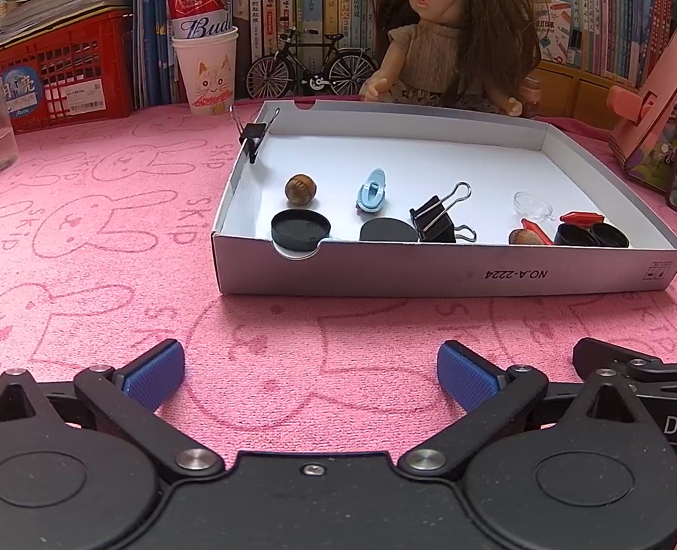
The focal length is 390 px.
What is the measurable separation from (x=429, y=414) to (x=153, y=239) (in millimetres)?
182

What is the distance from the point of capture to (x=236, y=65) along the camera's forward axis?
45.2cm

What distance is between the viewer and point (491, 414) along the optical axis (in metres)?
0.076

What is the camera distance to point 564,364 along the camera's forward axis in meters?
0.162

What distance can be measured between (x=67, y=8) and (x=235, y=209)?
402mm

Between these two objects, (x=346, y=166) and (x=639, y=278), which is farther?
(x=346, y=166)

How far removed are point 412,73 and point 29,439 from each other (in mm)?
453

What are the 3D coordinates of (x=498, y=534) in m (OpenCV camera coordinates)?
(0.023, 0.037, 0.043)

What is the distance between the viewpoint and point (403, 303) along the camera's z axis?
0.188 metres

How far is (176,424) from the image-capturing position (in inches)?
5.19

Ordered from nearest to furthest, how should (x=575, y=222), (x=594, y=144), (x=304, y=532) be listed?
(x=304, y=532)
(x=575, y=222)
(x=594, y=144)

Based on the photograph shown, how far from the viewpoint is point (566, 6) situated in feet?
1.271

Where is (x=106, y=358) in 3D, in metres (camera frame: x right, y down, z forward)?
(-0.103, 0.039, 0.150)

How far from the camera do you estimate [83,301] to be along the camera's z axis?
174 millimetres

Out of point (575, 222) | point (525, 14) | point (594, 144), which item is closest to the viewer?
point (575, 222)

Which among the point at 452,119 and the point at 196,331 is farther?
the point at 452,119

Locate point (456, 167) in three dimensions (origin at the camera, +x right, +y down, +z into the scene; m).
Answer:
(0.102, -0.090, 0.316)

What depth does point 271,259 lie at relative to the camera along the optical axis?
170mm

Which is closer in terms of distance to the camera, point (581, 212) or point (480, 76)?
point (581, 212)

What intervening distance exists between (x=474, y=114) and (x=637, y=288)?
234 millimetres

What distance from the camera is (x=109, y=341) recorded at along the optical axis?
0.515 feet

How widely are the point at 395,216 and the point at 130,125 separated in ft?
1.142

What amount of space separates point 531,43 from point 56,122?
0.617m
